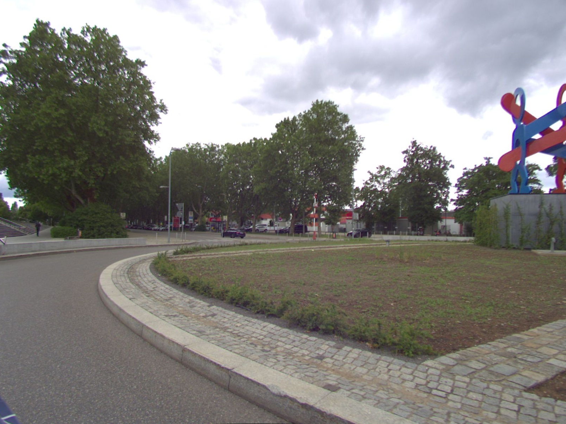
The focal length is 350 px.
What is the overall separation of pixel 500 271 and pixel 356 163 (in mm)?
49640

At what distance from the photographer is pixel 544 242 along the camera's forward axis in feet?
49.2

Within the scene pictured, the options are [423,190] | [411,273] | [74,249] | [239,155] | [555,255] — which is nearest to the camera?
[411,273]

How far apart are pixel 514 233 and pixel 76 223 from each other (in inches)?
1488

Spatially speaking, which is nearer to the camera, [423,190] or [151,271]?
[151,271]

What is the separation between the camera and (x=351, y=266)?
10.3 meters

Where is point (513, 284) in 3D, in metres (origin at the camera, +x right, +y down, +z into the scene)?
(4.79, 1.46, 7.69)

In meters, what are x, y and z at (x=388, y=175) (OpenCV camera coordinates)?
(20.22, -6.76, 69.51)

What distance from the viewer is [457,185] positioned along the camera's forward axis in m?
55.6

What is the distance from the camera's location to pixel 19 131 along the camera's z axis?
34.5m

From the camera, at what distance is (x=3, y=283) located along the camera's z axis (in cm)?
901

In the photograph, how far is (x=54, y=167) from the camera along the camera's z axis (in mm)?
33331

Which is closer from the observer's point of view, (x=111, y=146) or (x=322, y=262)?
(x=322, y=262)

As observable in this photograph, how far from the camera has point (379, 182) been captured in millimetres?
69987

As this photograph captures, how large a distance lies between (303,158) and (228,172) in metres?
22.9

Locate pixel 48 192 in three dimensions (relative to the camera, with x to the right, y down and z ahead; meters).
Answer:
(-36.18, -2.94, 52.24)

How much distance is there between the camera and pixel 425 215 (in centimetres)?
6186

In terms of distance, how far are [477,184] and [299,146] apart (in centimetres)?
2593

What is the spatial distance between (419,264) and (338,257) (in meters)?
2.96

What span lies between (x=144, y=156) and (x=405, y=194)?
43.1 m

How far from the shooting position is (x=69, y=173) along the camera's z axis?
109ft

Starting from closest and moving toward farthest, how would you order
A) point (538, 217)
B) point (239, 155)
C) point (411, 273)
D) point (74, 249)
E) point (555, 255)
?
point (411, 273) → point (555, 255) → point (538, 217) → point (74, 249) → point (239, 155)

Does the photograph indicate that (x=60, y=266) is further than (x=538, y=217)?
No
